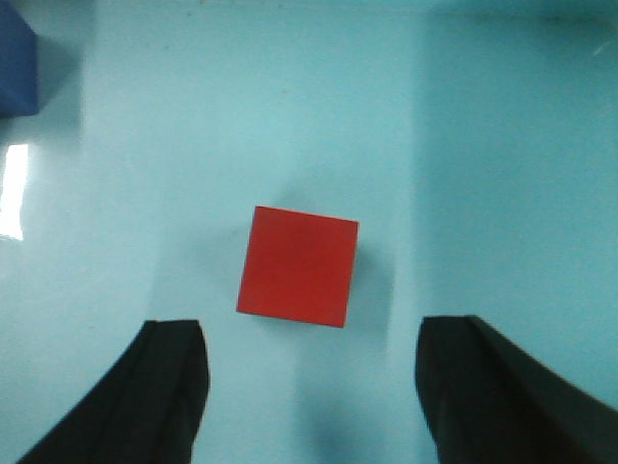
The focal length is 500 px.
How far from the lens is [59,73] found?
0.209 meters

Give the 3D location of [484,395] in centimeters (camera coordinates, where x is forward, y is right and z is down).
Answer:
(8.6, 2.9, 2.7)

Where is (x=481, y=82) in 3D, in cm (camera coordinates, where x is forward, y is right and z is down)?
(22.6, 7.7, -6.7)

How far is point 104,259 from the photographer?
0.201 metres

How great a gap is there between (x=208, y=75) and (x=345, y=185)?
0.249 ft

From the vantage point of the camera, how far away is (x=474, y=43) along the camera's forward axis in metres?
0.228

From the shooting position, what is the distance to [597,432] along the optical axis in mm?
69

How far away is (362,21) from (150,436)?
200mm

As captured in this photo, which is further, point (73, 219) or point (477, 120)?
point (477, 120)

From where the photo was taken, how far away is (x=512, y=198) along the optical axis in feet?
0.719

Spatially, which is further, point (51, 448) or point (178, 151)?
point (178, 151)

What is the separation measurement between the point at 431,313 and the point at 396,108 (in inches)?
3.51

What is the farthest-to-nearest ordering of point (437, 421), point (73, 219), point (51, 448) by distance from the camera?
point (73, 219) > point (437, 421) > point (51, 448)

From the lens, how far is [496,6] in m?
0.221

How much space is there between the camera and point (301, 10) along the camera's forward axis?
22.3 centimetres

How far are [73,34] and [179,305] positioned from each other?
124mm

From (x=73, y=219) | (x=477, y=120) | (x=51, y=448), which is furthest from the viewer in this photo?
(x=477, y=120)

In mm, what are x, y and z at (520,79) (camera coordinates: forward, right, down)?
(227, 95, -69)

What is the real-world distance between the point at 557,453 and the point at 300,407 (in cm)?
14.3

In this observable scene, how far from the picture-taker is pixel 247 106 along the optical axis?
0.215 metres

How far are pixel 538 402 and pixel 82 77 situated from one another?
0.206 m

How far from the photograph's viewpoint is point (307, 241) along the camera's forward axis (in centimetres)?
17.4

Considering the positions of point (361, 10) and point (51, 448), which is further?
point (361, 10)
